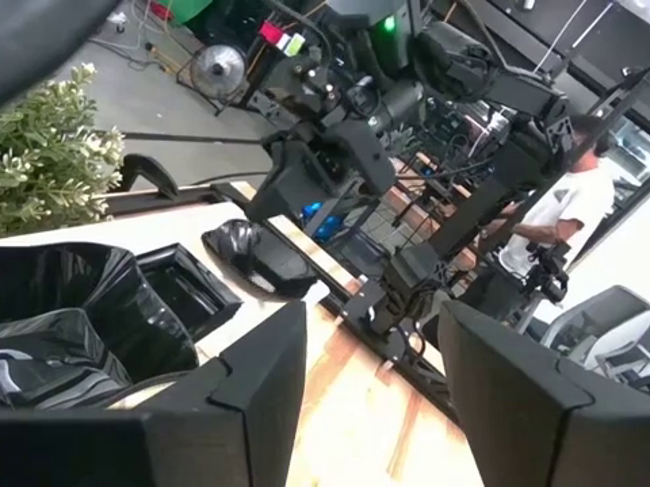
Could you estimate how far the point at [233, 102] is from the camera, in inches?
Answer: 163.0 in.
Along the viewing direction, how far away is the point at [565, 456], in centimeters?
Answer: 5.7 cm.
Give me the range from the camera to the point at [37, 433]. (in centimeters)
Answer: 3.5 cm.
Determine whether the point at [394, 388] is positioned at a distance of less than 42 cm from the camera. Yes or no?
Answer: No.
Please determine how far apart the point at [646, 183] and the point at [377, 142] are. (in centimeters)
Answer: 404.1 cm.
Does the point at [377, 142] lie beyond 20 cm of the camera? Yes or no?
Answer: Yes.
